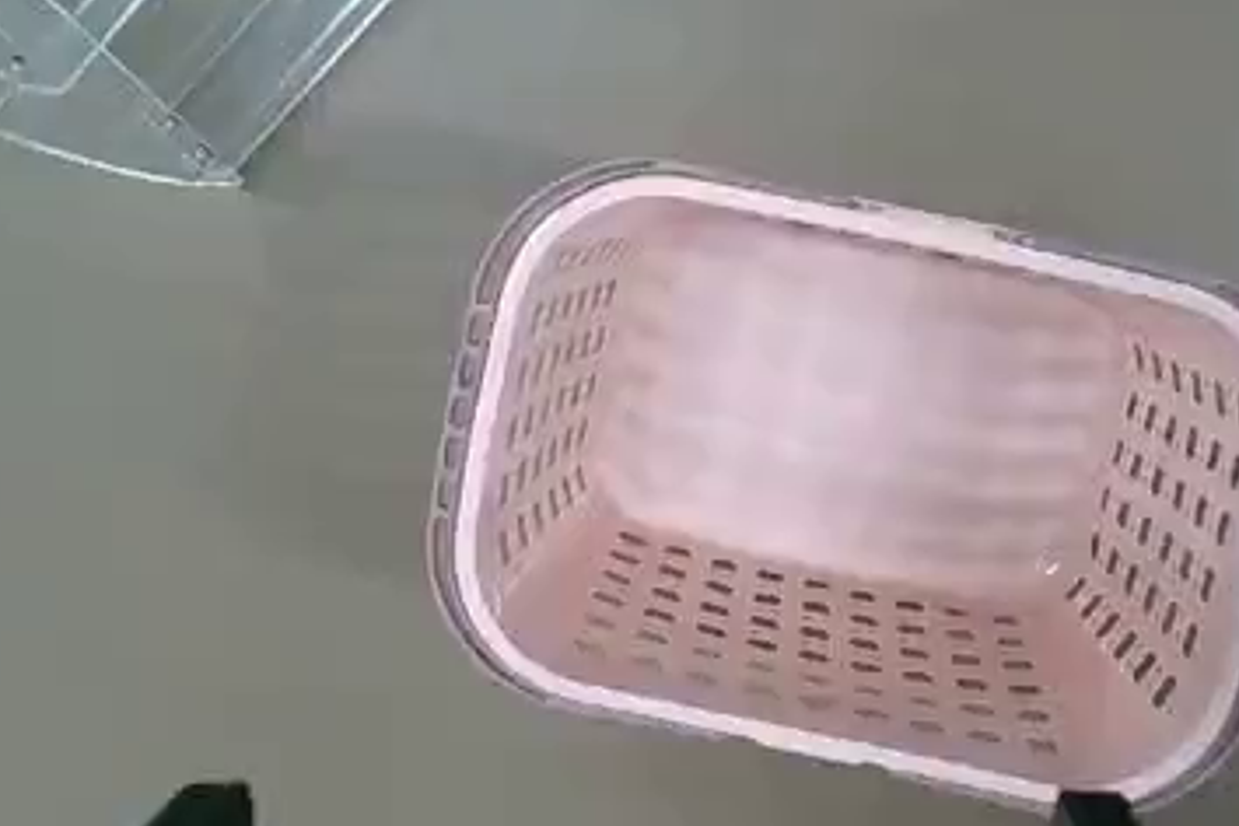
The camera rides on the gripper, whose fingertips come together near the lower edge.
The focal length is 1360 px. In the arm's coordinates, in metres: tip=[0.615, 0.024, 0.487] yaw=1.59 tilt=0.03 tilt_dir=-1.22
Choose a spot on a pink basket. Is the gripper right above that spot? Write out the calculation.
Pink basket: pixel (866, 715)
Spot straight below the gripper: (758, 338)
Offset right in the image ~ 0.044 m
Offset up in the image ~ -0.130 m
Image right, in the arm's axes = (cos(yaw), sin(yaw)) = (cos(1.59), sin(1.59)) = (-0.019, 1.000)
Image up, in the arm's axes = (-sin(yaw), cos(yaw)) = (-1.000, -0.019)
Move = offset right * image right + offset up * image up = 0.044 * (-0.019, 1.000) + (-0.130) * (-1.000, -0.019) = (0.129, 0.046) m
Goal = tip + move = (0.615, 0.024) + (0.129, 0.046) = (0.744, 0.070) m
Length of the move = sqrt(0.129**2 + 0.046**2) = 0.137 m
Lined up (within 0.02 m)? 0.137 >= 0.02, so no
